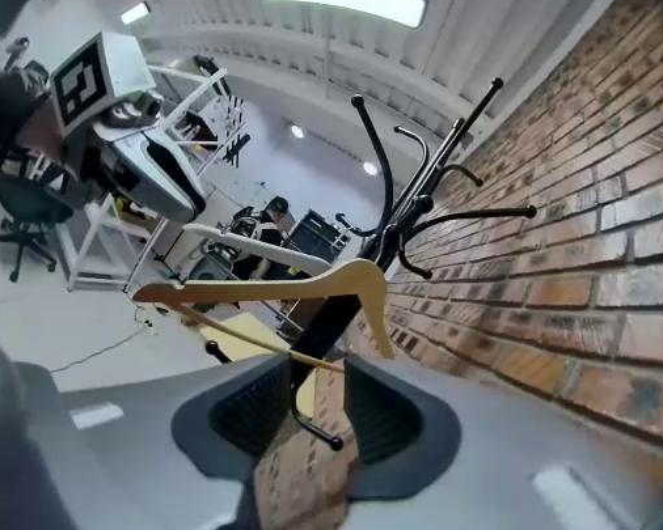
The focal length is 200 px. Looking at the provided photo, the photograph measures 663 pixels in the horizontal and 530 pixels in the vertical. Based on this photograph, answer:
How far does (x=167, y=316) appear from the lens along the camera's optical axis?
5.212 feet

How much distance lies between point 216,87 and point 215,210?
1.70 m

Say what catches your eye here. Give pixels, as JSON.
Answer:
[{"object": "hanger", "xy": [287, 287]}]

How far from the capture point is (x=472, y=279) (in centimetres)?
44.1

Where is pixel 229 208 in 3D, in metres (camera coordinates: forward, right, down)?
(2.442, -1.382, -0.770)

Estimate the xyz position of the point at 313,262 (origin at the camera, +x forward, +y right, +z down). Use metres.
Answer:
(0.331, -0.029, -0.004)

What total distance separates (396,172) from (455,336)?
1.79m

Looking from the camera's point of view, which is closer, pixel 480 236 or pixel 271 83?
pixel 480 236

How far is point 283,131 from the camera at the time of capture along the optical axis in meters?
5.01

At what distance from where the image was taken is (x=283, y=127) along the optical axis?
4.99 m

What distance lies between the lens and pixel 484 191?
0.62 m

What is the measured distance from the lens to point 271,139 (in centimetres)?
500.1

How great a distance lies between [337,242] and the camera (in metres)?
5.67

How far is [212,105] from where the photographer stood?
107.8 cm

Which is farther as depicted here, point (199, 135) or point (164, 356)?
point (199, 135)

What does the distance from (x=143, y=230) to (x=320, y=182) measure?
4472mm

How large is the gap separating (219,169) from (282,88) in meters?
1.60

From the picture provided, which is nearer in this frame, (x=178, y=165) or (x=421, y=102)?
(x=178, y=165)
